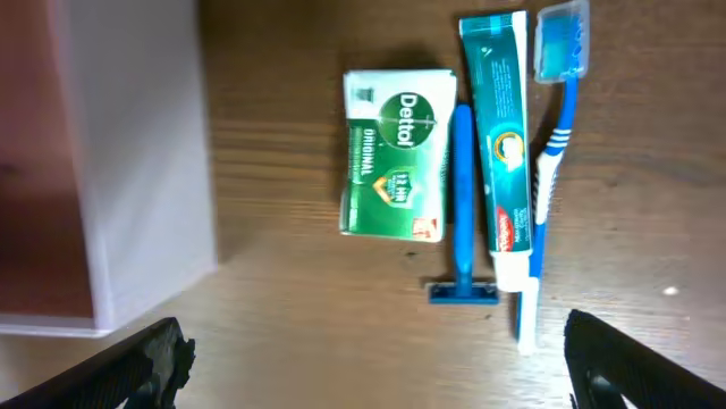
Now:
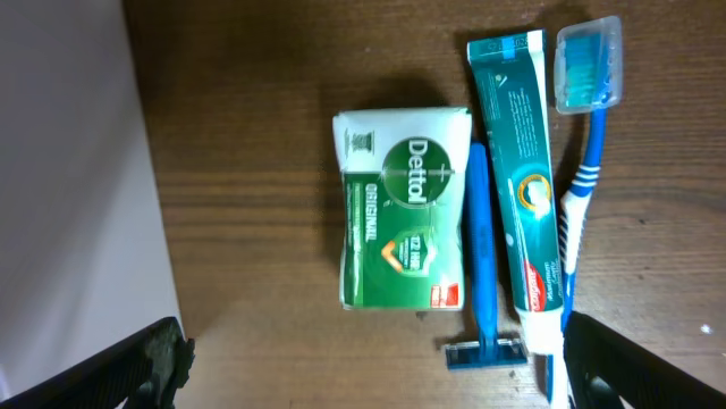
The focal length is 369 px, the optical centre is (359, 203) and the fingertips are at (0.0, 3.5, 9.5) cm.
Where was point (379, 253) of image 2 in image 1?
[371, 186]
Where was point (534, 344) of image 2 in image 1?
[504, 284]
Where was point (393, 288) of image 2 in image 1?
[381, 216]
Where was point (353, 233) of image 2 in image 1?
[352, 169]
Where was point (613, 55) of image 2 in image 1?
[580, 31]
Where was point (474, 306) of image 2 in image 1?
[453, 245]
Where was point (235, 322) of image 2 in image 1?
[258, 247]
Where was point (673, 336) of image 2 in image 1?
[639, 295]
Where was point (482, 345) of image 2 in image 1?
[458, 282]
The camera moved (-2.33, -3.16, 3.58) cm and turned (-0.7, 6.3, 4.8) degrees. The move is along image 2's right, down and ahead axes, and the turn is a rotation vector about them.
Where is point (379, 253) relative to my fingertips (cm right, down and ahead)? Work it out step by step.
Same point in image 1: (371, 186)
Lens distortion: small
Without the rotation = (371, 186) rotated by (0.7, -6.3, -4.8) degrees = (329, 182)
Parallax in y = 182 − 253 = -71 px
Pixels from centre = 182 − 203 = -21 px
Depth = (focal length × move down − pixels from centre × move ahead) ÷ parallax = (369 × (-3.16) − (-21) × 3.58) ÷ (-71) = (-1166.04 − (-75.18)) ÷ (-71) = -1090.86 ÷ (-71) = 15.4 cm
Right of the camera = (x − centre x) × depth ÷ focal length = (379 − 359) × 15.4 ÷ 369 = 0.8 cm
Down from the camera = (y − centre y) × depth ÷ focal length = (253 − 203) × 15.4 ÷ 369 = 2.1 cm
Offset = (right, down, depth) − fingertips = (0.8, 2.1, 15.4) − (0.0, 3.5, 9.5) = (0.8, -1.4, 5.9) cm
Would the fingertips close on that exact spot? no
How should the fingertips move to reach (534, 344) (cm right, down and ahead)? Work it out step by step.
Same point in image 1: (504, 284)
Lens distortion: small
Without the rotation = (504, 284) rotated by (0.7, -6.3, -4.8) degrees = (464, 266)
Parallax in y = 266 − 344 = -78 px
Pixels from centre = 266 − 203 = 63 px
Depth = (focal length × move down − pixels from centre × move ahead) ÷ parallax = (369 × (-3.16) − 63 × 3.58) ÷ (-78) = (-1166.04 − 225.54) ÷ (-78) = -1391.58 ÷ (-78) = 17.8 cm
Right of the camera = (x − centre x) × depth ÷ focal length = (534 − 359) × 17.8 ÷ 369 = 8.4 cm
Down from the camera = (y − centre y) × depth ÷ focal length = (344 − 203) × 17.8 ÷ 369 = 6.8 cm
Offset = (right, down, depth) − fingertips = (8.4, 6.8, 17.8) − (0.0, 3.5, 9.5) = (8.4, 3.3, 8.3) cm
Would the fingertips close on that exact spot? no
